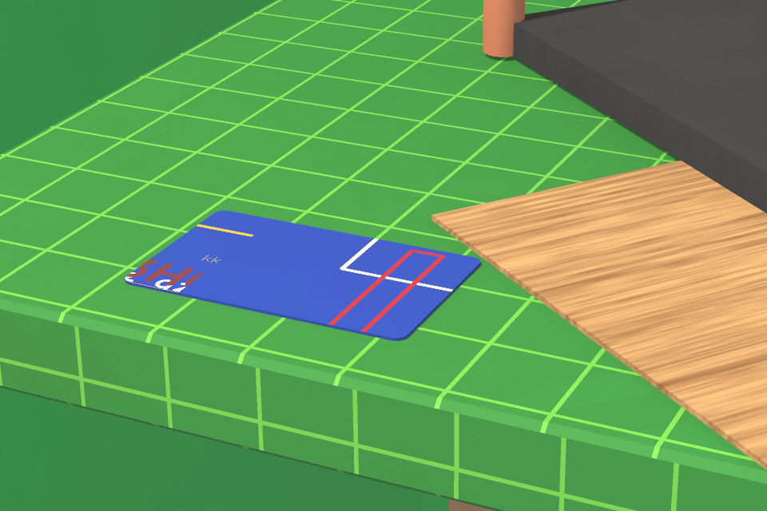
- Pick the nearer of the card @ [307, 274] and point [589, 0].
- the card @ [307, 274]
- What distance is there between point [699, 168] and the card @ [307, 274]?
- 13.8 centimetres
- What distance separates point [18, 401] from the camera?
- 86.0 centimetres
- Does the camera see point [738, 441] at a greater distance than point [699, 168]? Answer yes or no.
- no
